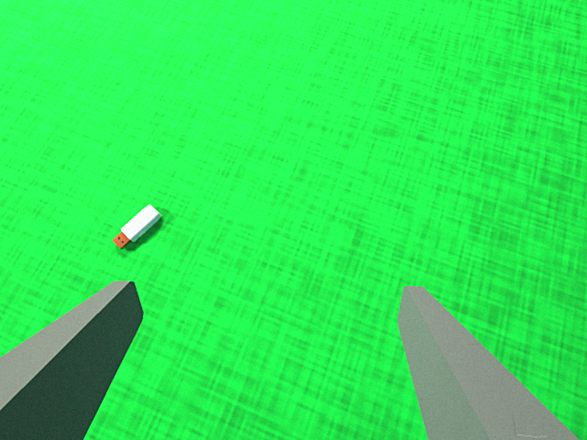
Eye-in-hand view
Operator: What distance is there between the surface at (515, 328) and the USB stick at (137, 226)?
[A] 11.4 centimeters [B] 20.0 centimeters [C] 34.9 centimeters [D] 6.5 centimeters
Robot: [C]
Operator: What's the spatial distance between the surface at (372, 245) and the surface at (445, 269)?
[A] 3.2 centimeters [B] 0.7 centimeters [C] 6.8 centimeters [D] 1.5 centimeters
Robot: [C]
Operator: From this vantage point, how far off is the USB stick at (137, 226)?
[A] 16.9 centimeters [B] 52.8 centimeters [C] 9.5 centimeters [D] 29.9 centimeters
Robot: [D]
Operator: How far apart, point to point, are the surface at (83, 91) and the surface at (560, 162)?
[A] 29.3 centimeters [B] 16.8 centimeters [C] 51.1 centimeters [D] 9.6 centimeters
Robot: [C]
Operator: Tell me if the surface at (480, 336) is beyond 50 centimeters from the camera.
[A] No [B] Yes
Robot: [A]
